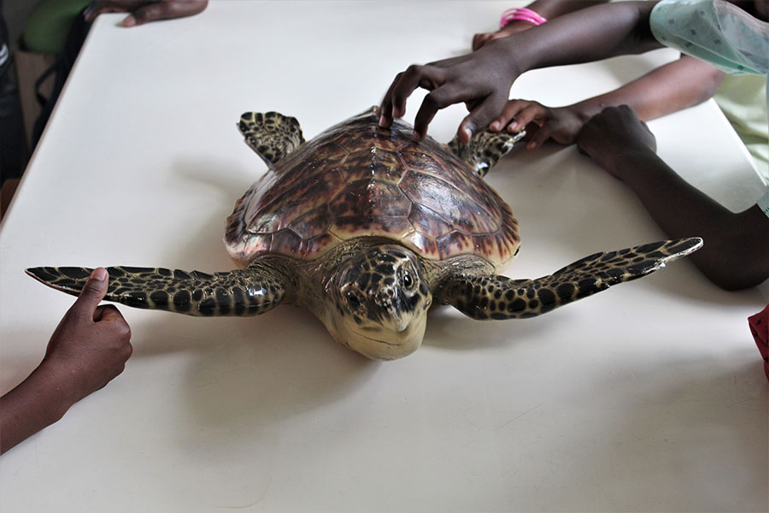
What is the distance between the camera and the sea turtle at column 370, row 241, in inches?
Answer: 35.1
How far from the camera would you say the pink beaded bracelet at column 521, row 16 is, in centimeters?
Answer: 136.6
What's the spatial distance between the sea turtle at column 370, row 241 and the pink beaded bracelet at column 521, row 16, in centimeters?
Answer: 59.7
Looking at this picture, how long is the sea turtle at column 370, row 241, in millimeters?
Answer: 589
